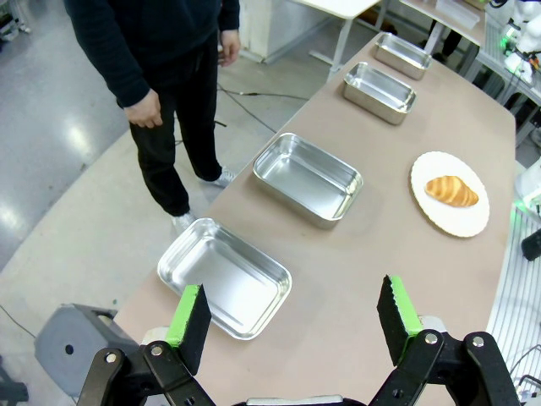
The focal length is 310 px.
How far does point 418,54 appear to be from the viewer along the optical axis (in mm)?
835

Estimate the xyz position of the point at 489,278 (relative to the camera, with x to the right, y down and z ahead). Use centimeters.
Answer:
(47.6, 15.4, 53.4)

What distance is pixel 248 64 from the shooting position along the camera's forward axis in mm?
2134

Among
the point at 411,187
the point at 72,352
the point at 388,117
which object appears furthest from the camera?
the point at 72,352

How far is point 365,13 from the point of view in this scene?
8.584 feet

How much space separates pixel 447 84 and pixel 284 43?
162.5cm

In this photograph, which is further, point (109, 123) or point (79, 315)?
point (109, 123)

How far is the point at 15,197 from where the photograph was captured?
57.73 inches

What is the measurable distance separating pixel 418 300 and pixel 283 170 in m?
0.363

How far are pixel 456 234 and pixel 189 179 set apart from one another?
1.352m

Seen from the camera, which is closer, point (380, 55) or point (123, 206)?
point (380, 55)

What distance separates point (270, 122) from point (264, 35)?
2.271ft

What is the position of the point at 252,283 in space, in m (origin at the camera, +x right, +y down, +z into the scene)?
(-0.030, 0.124, 0.490)

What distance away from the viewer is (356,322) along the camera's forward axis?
1.559 feet

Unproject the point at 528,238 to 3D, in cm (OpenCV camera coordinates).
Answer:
(82.0, 9.9, 72.2)

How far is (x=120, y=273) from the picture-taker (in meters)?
1.362

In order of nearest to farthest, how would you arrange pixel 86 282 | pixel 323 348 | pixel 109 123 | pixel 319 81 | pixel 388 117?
1. pixel 323 348
2. pixel 388 117
3. pixel 86 282
4. pixel 109 123
5. pixel 319 81

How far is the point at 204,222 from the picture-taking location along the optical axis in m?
0.479

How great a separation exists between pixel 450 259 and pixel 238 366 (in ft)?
1.490

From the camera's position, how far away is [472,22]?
122.6 centimetres

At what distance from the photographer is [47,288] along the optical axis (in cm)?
126.5

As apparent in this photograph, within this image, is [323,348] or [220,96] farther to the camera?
[220,96]

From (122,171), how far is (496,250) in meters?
1.762
